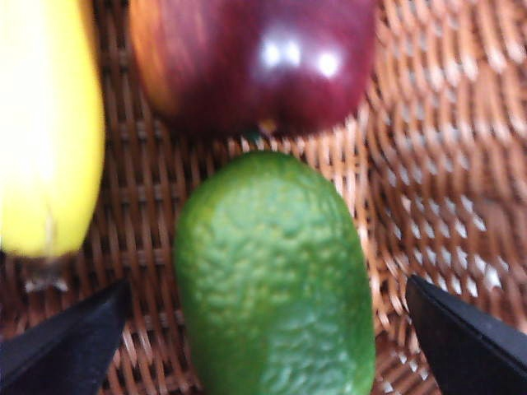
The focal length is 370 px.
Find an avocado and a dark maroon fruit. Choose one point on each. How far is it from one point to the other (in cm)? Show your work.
Avocado: pixel (277, 280), depth ~ 8.9 cm
Dark maroon fruit: pixel (254, 61), depth ~ 8.3 cm
Gap in the image plane ~ 5.0 cm
Depth gap = 8.9 - 8.3 = 0.6 cm
Straight-line distance = sqrt(gap in the image plane**2 + depth gap**2) = sqrt(5.0**2 + 0.6**2) = 5.0 cm
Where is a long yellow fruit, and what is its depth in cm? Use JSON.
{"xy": [46, 123], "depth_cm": 8.9}
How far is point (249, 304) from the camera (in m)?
0.089
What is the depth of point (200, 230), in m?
0.093
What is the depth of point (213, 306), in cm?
9.1
